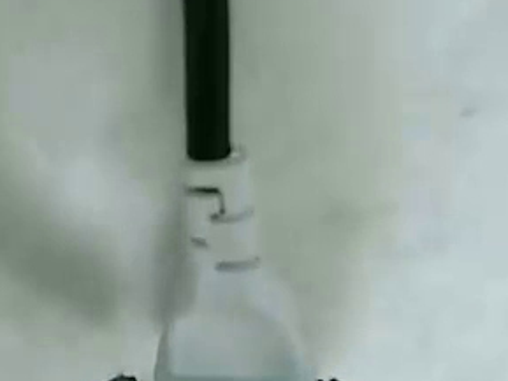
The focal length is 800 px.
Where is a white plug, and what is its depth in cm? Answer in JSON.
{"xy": [231, 348], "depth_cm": 12.2}
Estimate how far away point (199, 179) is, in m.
0.106
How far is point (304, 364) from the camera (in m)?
0.126
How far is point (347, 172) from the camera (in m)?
0.104
